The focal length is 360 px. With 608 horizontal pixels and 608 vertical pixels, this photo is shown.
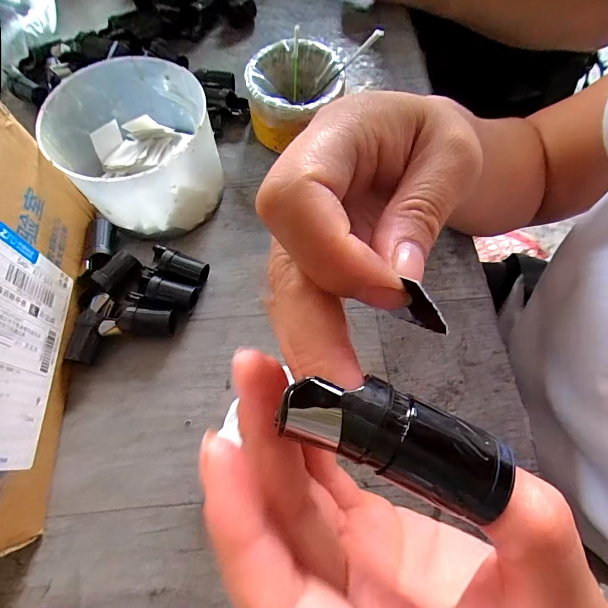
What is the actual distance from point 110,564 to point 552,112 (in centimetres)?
44.6

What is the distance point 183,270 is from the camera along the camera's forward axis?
0.899 feet

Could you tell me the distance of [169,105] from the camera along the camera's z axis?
303 mm

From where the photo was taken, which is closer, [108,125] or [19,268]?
[19,268]

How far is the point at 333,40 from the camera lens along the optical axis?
0.39 meters

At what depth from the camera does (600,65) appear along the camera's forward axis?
0.56 m

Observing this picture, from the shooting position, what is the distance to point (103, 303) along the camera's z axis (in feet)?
0.85

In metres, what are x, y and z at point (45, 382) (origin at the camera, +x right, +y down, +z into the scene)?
(-0.168, 0.051, 0.231)

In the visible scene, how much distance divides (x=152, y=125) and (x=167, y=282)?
14.3cm

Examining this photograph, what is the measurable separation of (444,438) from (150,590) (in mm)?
226

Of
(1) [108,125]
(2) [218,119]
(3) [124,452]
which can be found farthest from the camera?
(2) [218,119]

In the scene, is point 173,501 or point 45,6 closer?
point 173,501

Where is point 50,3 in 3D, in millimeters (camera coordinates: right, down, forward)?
(-280, -333, 393)

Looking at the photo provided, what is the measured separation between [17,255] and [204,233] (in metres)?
0.13

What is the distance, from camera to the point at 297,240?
90 mm

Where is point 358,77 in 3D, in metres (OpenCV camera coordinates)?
(0.057, -0.236, 0.370)

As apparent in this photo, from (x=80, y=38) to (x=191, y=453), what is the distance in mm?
383

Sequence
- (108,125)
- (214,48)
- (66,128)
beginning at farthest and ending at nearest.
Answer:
(214,48)
(108,125)
(66,128)

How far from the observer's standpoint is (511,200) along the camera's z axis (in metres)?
0.27

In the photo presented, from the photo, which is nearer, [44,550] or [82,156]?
[44,550]

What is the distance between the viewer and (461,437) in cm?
9.4

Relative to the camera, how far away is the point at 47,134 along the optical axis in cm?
25.3

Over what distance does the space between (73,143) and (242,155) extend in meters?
0.14
